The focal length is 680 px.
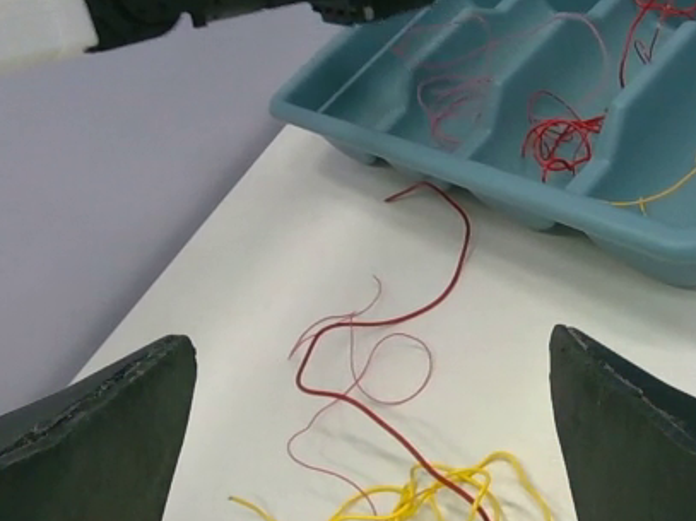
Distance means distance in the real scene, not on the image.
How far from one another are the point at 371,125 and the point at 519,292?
293mm

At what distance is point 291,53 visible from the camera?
0.897 metres

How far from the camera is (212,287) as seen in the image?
0.718 metres

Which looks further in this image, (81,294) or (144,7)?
(81,294)

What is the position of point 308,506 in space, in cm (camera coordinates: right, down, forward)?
(-2.7, 16.9, 46.6)

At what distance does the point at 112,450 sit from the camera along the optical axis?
0.354ft

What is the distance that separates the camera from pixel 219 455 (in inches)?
21.53

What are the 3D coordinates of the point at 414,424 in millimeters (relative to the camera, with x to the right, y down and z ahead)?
(46, 113, 462)

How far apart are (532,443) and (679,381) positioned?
93mm

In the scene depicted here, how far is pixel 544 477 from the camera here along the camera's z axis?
0.386 metres

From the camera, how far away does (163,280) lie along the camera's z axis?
0.783 metres

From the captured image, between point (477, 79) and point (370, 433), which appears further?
point (477, 79)

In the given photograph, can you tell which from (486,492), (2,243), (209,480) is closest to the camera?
(486,492)

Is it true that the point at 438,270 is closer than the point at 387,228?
Yes

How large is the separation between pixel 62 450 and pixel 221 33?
0.801 metres

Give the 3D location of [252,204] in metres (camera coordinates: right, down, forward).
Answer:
(-0.110, -0.065, 0.791)

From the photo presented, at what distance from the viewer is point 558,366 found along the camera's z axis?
0.139 meters

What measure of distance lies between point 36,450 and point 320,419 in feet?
1.434

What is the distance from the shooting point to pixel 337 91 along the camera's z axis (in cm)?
73.0

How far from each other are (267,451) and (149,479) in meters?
0.413

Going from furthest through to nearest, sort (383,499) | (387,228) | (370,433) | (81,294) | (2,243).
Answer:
(81,294) → (2,243) → (387,228) → (370,433) → (383,499)

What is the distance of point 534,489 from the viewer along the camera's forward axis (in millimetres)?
385

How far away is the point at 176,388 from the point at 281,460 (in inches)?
15.35
